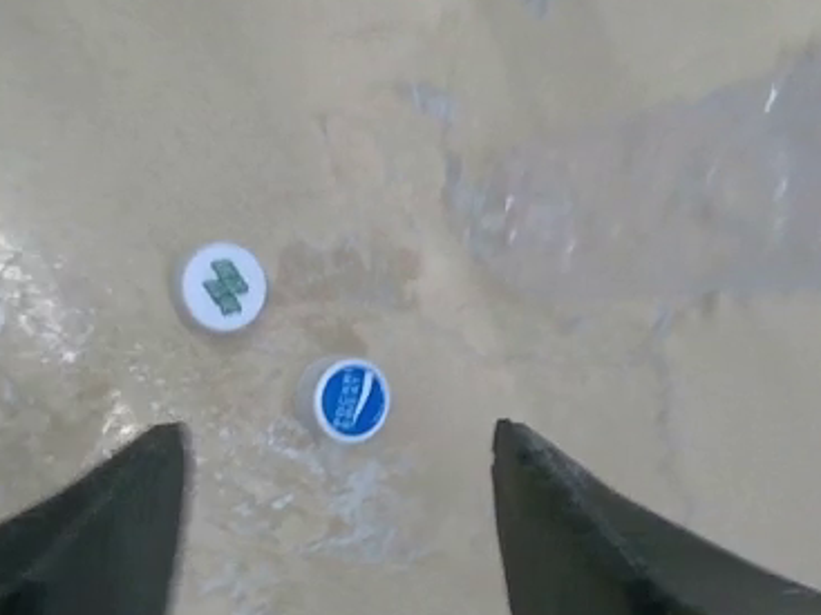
How far apart, point to point, are the blue cap at column 350, row 401 and the white cap at column 224, row 285? Report lengths in centimetres.
About 5.9cm.
What's the blue cap at column 350, row 401's width? Report lengths in centimetres.
About 2.7cm.
Give the depth of the blue cap at column 350, row 401 relative to the camera. Report lengths in centimetres.
About 30.3cm.
Estimate the distance from the camera to the white cap at column 224, row 285. Report lengths in centimetres.
About 28.7cm.
